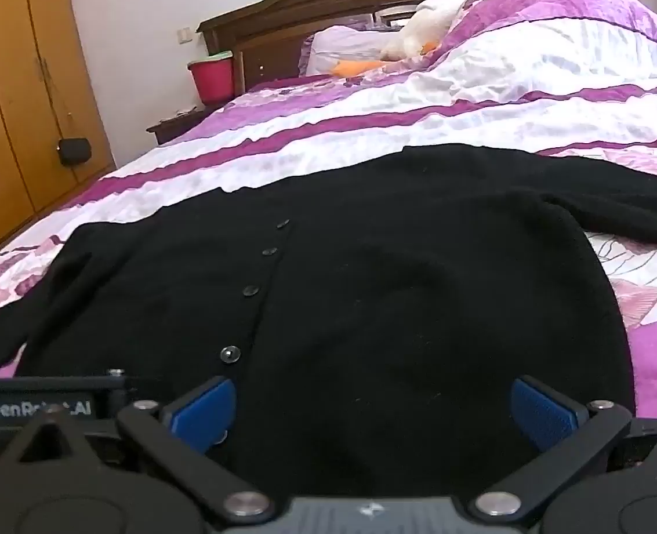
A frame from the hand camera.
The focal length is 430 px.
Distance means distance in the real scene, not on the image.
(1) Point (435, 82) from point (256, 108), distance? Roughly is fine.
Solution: Best guess: 855 mm.
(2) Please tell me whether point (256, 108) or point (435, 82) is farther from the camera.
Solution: That would be point (256, 108).
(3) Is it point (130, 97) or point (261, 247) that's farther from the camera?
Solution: My answer is point (130, 97).
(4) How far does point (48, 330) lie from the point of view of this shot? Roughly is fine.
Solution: 309 mm or so.
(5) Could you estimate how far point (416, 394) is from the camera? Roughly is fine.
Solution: The camera is 190 mm from point (416, 394).
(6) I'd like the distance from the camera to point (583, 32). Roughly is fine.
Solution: Point (583, 32) sits about 751 mm away.
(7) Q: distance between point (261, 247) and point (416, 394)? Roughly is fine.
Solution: The distance is about 201 mm.
